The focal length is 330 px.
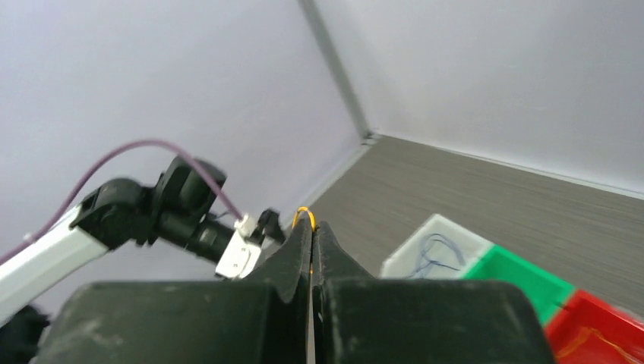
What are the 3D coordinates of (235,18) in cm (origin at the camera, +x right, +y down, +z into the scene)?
(-19.2, -39.2, 76.3)

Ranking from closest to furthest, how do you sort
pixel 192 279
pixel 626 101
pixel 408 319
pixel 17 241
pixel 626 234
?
pixel 408 319 → pixel 626 101 → pixel 626 234 → pixel 17 241 → pixel 192 279

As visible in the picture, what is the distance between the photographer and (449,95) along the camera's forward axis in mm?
738

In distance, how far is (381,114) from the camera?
978 mm

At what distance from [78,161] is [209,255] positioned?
463mm

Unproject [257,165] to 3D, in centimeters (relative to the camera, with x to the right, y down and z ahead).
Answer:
(-16.7, -5.7, 91.2)

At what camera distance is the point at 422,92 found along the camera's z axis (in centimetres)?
79.1

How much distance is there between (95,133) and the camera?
26.45 inches

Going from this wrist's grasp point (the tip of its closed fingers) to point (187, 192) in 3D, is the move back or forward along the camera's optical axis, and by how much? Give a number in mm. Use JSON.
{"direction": "forward", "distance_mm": 251}

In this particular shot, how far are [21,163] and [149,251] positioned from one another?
31.7cm

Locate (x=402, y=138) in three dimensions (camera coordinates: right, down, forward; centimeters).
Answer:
(24.8, -14.1, 97.0)

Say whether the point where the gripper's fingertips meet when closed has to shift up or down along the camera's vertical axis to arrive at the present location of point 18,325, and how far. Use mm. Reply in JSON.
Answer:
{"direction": "down", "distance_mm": 168}

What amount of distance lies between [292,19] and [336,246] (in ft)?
2.835

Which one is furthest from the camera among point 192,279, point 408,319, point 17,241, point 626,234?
point 192,279

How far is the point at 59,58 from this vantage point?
60.5 centimetres

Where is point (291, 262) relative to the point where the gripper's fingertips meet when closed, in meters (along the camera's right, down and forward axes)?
(-0.004, 0.003, -0.057)

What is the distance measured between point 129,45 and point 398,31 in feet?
1.857

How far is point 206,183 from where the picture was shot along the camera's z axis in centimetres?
40.6

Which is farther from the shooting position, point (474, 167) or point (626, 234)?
point (474, 167)

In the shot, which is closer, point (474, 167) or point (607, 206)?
point (607, 206)

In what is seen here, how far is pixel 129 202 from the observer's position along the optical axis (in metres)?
0.380

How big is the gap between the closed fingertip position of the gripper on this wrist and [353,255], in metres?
0.614

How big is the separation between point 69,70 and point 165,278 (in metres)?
0.523

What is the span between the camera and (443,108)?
2.550 feet

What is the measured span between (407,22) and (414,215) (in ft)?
1.371

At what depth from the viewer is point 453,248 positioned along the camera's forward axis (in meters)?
0.606

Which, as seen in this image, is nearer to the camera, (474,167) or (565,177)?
(565,177)
